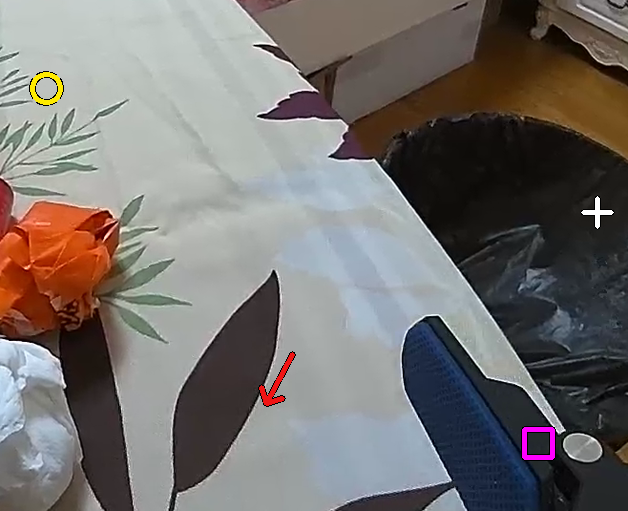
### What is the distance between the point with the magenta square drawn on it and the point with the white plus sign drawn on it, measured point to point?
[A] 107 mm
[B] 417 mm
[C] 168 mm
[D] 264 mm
B

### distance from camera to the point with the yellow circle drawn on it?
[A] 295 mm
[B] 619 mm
A

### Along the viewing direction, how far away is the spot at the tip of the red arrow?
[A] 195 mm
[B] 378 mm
A

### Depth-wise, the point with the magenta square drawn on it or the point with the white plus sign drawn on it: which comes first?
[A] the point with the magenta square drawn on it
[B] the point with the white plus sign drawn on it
A

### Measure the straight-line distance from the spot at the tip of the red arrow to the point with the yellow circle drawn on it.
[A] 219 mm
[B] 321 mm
A

